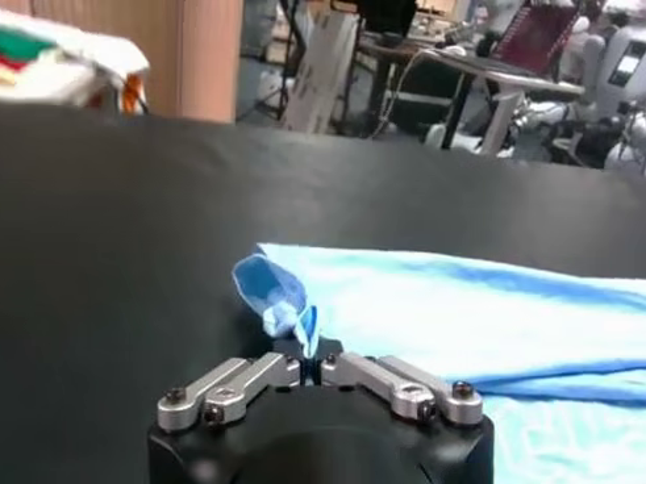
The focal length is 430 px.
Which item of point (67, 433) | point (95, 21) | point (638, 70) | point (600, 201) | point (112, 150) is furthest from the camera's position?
point (638, 70)

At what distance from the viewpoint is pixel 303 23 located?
336.3 cm

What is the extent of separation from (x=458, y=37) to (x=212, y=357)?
3.234m

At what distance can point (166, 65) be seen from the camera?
5.507 feet

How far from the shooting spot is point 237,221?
34.8 centimetres

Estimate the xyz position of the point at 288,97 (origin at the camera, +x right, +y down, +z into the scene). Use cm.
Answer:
(-25.4, -105.0, 314.4)

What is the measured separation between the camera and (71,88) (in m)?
0.626

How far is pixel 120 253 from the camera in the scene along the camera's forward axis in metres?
0.283

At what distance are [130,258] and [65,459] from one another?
141 mm

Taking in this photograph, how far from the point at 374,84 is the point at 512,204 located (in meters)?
1.886

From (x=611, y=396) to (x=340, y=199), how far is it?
0.827 feet

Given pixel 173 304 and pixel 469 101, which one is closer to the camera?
pixel 173 304

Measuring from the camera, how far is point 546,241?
42.2cm

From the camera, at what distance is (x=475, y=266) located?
312 millimetres

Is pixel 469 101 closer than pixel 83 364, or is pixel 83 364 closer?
pixel 83 364

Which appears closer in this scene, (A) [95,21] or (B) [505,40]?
(A) [95,21]

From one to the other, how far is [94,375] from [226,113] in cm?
135.3

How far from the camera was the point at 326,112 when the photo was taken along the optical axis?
2.448 metres

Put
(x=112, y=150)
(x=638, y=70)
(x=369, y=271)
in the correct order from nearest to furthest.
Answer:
(x=369, y=271) < (x=112, y=150) < (x=638, y=70)

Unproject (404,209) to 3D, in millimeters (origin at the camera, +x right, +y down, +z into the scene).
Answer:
(77, -31, 423)

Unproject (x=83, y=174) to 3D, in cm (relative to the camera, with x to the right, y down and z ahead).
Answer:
(-21.3, -6.0, 36.6)

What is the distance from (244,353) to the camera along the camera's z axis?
234 millimetres

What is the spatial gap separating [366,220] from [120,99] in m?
0.867
